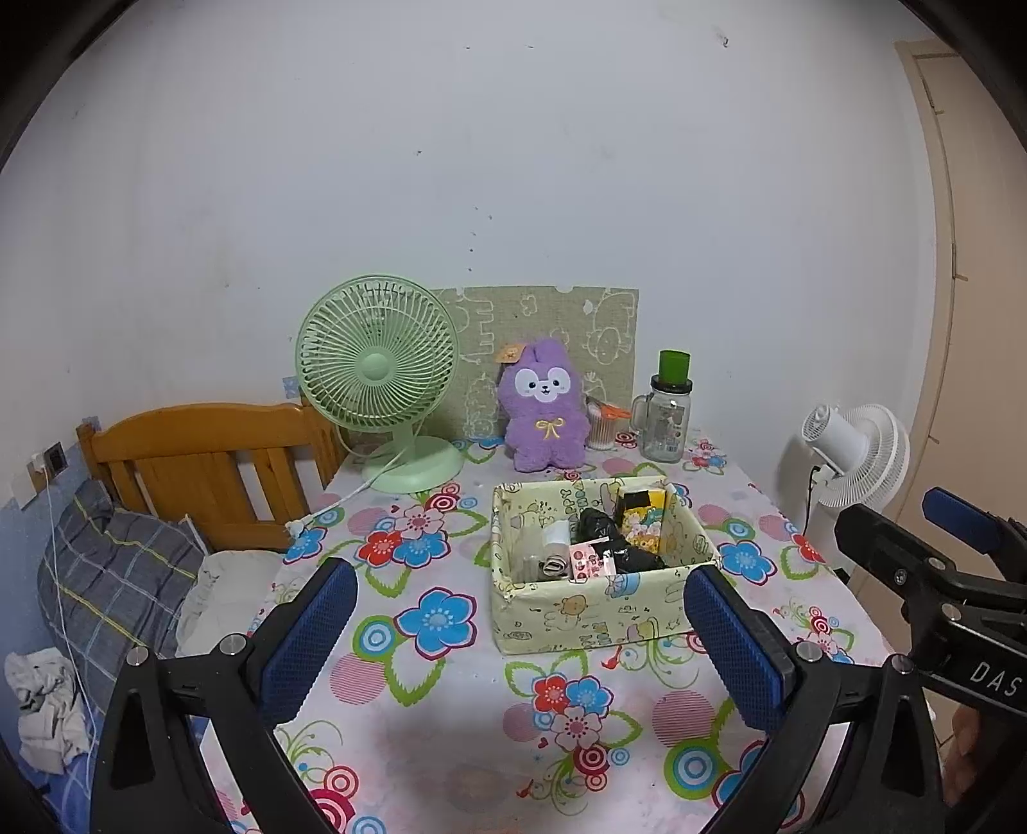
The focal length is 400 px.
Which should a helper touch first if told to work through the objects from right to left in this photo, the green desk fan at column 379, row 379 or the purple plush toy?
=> the purple plush toy
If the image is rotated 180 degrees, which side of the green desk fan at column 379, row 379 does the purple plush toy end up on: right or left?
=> left
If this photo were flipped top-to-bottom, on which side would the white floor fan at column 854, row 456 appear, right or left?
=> right
